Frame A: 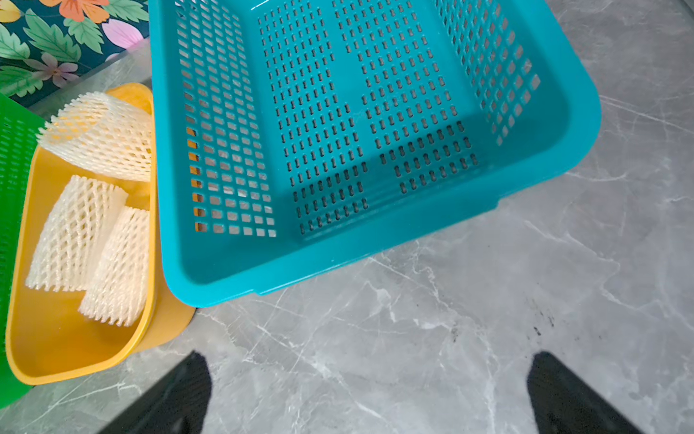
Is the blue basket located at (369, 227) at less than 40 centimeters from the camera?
yes

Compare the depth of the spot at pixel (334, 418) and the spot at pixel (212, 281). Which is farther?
the spot at pixel (334, 418)

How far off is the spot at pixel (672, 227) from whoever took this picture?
21.4 centimeters

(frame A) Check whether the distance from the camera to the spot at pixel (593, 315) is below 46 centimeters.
yes

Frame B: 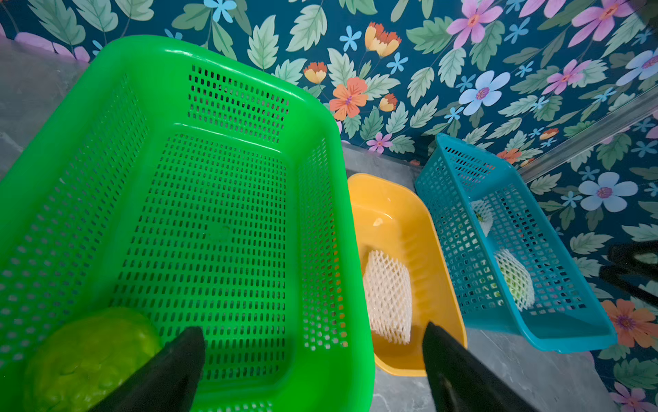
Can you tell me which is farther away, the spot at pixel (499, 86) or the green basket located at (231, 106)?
the spot at pixel (499, 86)

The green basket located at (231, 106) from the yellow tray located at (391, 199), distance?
28.5 centimeters

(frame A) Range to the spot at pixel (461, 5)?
23.3 centimeters

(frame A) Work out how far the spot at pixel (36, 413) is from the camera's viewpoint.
37.4 centimeters

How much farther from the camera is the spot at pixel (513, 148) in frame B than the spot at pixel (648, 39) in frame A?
34.9 centimeters

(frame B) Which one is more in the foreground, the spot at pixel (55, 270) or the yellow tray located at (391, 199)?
the spot at pixel (55, 270)

